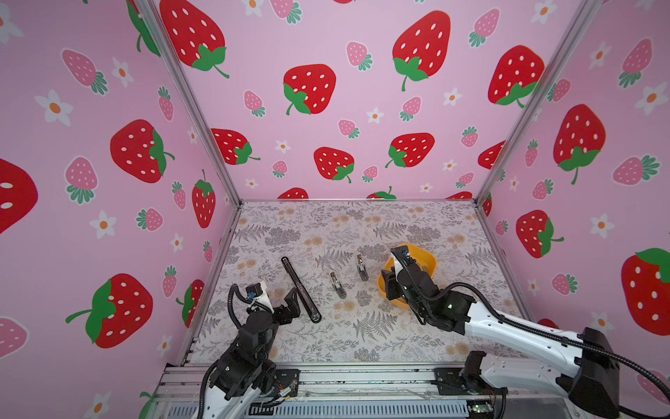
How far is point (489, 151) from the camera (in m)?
1.07
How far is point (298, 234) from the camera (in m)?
1.11
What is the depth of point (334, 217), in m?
1.18
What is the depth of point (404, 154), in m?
1.08
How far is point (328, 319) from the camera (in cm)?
87.9
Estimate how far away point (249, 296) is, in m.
0.64
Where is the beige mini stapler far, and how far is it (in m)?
(361, 267), 0.987 m
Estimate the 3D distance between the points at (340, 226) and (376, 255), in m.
0.22
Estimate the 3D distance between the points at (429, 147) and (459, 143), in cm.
12.1
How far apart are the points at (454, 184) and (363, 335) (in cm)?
81.3
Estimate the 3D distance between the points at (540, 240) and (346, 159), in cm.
78.3
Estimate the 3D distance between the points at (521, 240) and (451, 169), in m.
0.41
